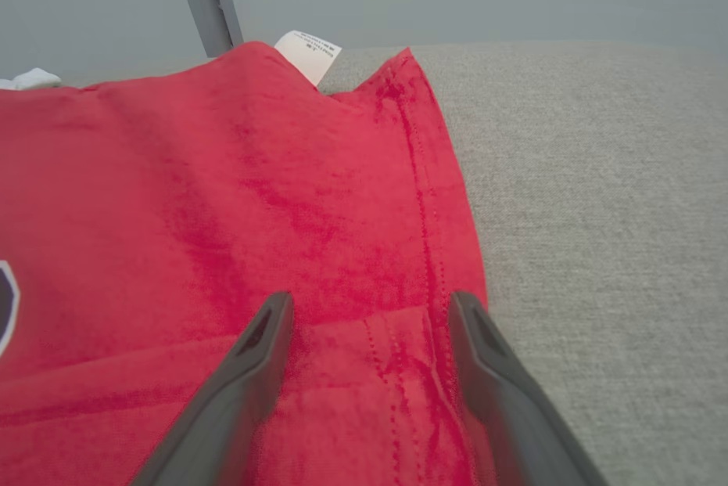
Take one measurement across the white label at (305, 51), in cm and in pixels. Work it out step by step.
True size ≈ 2.5 cm
Edge pixels: (284, 36), (329, 67)
Size in the image = sqrt((329 - 284)^2 + (67 - 36)^2) = 55 px
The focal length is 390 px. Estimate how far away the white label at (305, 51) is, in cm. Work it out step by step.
Distance from the camera = focal length * true size / size in the image = 390 * 2.5 / 55 = 17.7 cm
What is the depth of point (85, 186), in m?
0.15
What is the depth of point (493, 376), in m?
0.08
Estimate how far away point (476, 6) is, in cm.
50.3
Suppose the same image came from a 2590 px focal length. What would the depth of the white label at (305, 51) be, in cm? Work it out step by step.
Distance from the camera = focal length * true size / size in the image = 2590 * 2.5 / 55 = 117.7 cm
